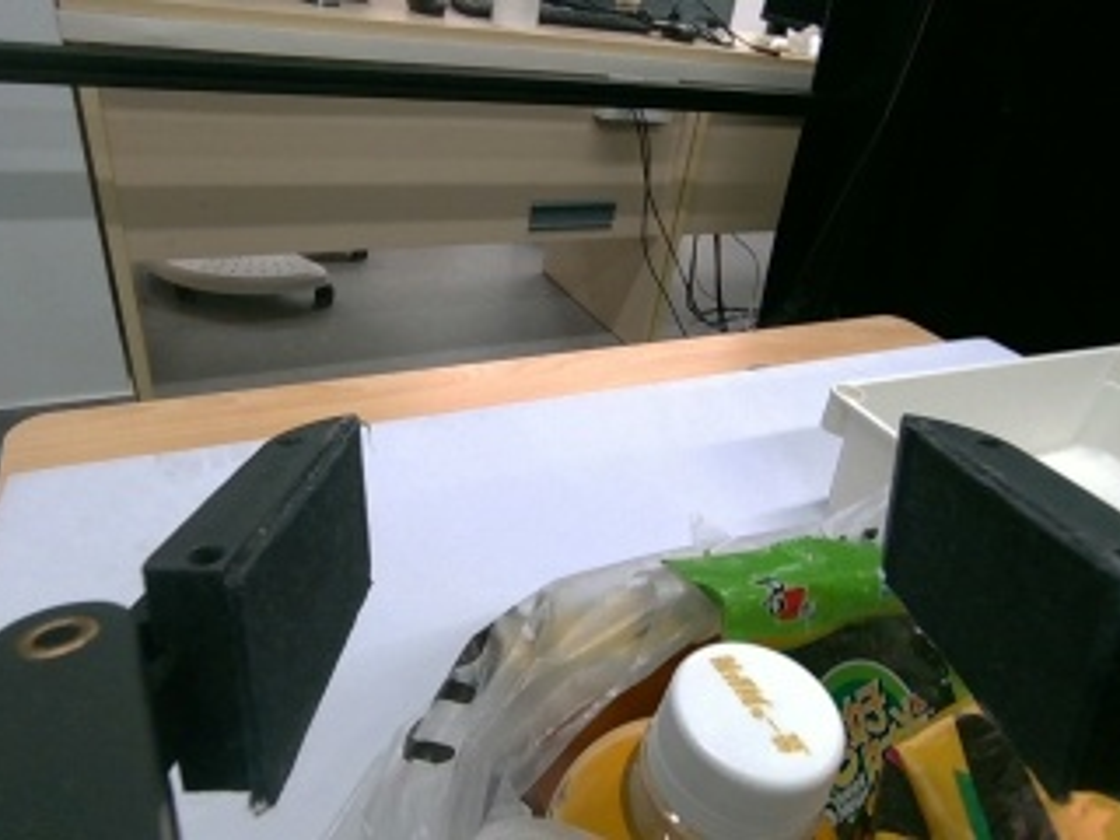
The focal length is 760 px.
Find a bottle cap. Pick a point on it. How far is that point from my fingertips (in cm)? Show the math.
Where the fingertips would meet: at (619, 463), depth: about 11.2 cm
Bottle cap: at (736, 726), depth: about 12.1 cm
Ahead = object depth - fingertip depth = 12.1 - 11.2 = 0.9 cm
Right of the fingertips: about 2.0 cm
Down from the fingertips: about 4.3 cm
Total distance = sqrt(ahead^2 + right^2 + down^2) = sqrt(0.9^2 + 2.0^2 + 4.3^2) = 4.8 cm
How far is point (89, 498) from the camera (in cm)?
38.3
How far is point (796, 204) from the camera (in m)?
1.63
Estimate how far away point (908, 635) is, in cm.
25.6
